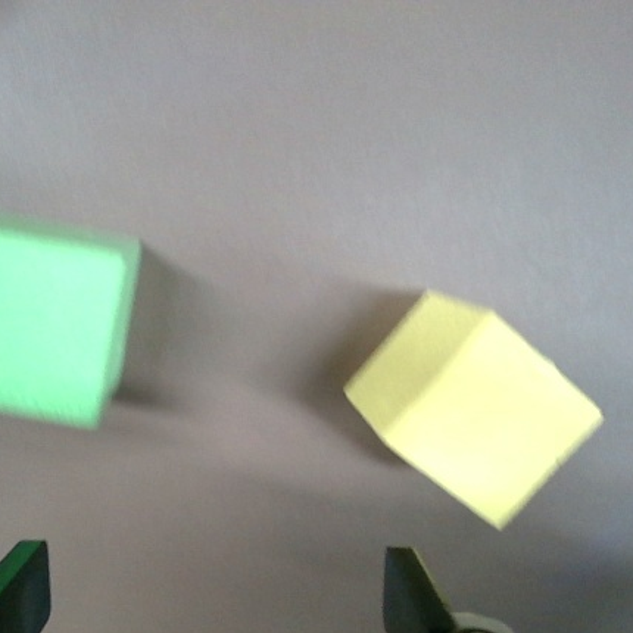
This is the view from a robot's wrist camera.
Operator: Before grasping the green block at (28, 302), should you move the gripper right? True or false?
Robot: False
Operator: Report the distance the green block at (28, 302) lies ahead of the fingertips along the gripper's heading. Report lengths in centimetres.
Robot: About 2.9 cm, forward only.
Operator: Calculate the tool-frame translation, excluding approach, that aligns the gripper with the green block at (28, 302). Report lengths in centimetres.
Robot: Move the gripper 6.3 cm left and 7.9 cm up.
